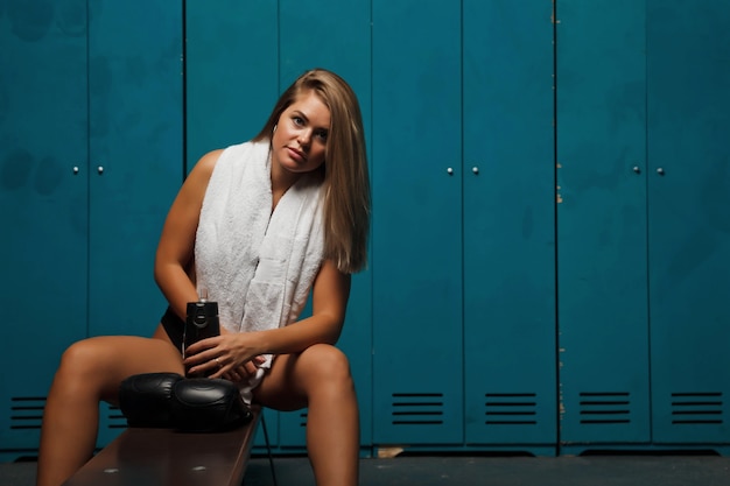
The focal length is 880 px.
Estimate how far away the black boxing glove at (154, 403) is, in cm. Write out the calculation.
Endpoints: (128, 425), (182, 377)
Physical size ≈ 12.0 cm
Apparent size = √((182 − 128)² + (425 − 377)²) = 72 px
Distance = focal length × physical size / apparent size = 880 × 12.0 / 72 = 146.7 cm
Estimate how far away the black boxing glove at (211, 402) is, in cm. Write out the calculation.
Endpoints: (171, 410), (250, 410)
Physical size ≈ 13.0 cm
Apparent size = 250 − 171 = 79 px
Distance = focal length × physical size / apparent size = 880 × 13.0 / 79 = 144.8 cm
